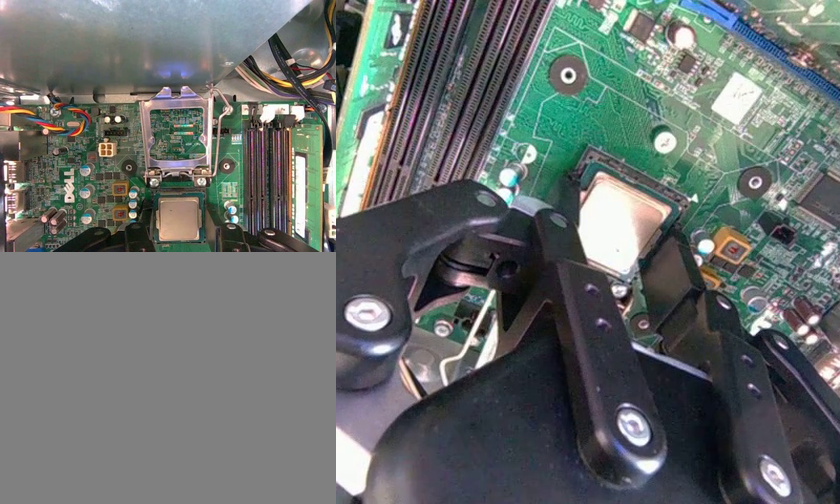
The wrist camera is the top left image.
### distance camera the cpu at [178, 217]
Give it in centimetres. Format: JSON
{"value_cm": 15.2}

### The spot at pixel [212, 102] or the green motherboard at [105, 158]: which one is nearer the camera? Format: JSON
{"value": "spot at pixel [212, 102]"}

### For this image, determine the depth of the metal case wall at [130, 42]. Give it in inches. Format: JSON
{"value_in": 2.7}

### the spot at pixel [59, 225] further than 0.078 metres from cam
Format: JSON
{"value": true}

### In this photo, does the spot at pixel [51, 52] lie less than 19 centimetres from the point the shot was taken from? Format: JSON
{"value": true}

